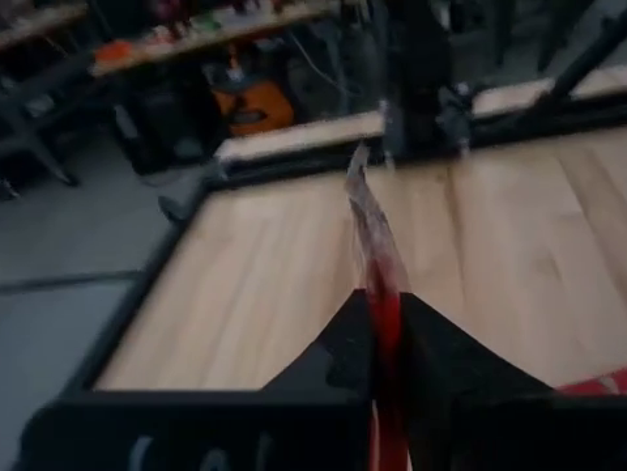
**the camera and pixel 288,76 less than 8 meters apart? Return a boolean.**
True

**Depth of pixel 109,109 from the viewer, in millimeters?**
3048 millimeters

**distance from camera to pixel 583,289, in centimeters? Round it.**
36 centimeters

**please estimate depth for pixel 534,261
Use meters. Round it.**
0.41 meters

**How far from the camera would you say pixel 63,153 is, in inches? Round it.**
165 inches

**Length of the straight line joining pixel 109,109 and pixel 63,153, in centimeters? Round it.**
150 centimeters

